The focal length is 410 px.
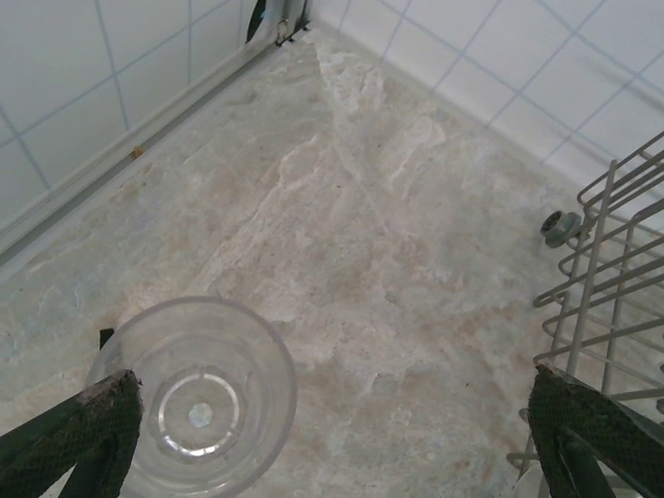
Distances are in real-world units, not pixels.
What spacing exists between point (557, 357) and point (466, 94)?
29.1cm

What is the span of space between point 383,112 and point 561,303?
9.51 inches

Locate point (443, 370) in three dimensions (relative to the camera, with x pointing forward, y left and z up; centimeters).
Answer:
(29.7, -8.2, -8.8)

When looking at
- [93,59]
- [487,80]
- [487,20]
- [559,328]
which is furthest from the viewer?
[487,80]

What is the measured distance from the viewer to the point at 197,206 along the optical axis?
30.4 centimetres

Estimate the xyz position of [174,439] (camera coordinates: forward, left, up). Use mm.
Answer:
(233, 90, -109)

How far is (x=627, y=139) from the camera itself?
403 mm

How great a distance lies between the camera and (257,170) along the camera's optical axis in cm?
33.3

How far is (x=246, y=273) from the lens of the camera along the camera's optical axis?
11.42 inches

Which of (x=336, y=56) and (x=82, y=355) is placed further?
(x=336, y=56)

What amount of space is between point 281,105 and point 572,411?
13.77 inches

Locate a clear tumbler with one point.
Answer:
[202, 410]

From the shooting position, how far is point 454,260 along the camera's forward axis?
345 millimetres

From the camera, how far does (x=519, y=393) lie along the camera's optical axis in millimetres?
304

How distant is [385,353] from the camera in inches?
11.46

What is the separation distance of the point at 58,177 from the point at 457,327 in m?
0.34

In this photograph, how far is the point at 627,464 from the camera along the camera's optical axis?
0.07m

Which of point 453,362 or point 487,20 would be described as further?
point 487,20
